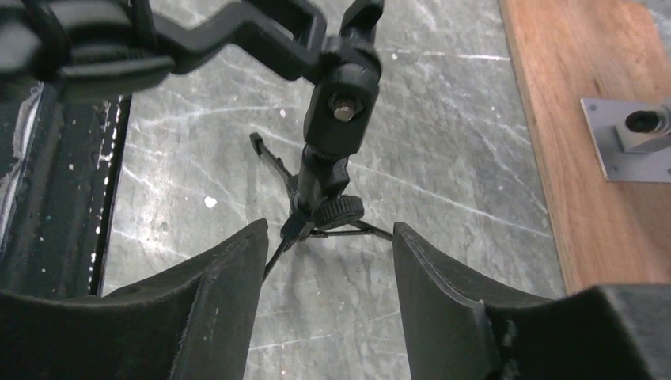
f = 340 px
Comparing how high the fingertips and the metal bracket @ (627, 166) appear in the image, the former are lower.
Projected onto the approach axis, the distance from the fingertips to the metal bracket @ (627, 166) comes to 16.9 centimetres.
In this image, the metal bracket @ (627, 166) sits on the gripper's right.
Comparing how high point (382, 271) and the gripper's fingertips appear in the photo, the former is lower.
